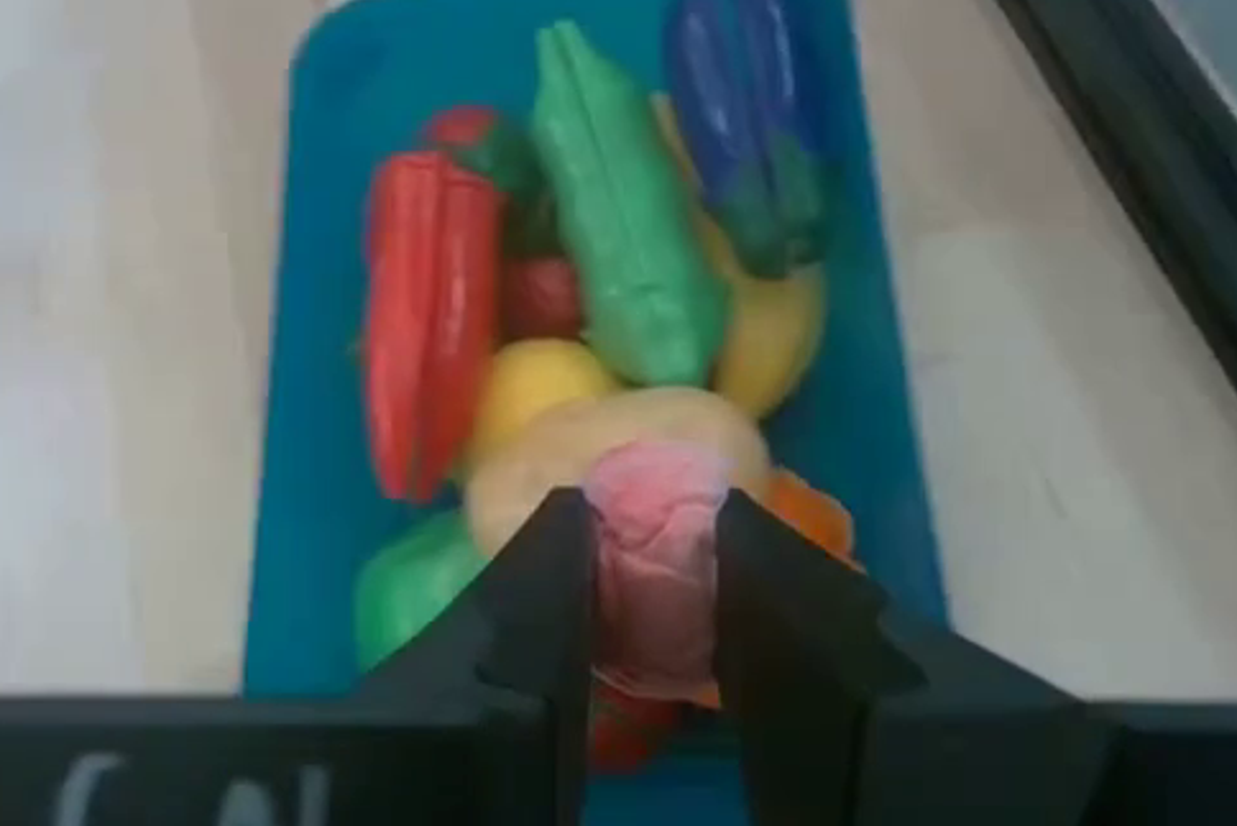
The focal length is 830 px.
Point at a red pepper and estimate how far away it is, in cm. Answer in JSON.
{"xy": [430, 318], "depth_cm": 17.1}
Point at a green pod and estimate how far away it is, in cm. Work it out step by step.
Location: (619, 203)
Edge pixels: (559, 223), (689, 186)
Span in the image = √((689 − 559)² + (223 − 186)²) = 135 px
Real span ≈ 3.0 cm
Depth = focal length × real span ÷ span in the image = 830 × 3.0 ÷ 135 = 18.4 cm
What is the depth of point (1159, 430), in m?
0.193
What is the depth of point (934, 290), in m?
0.214
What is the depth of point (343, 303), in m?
0.191
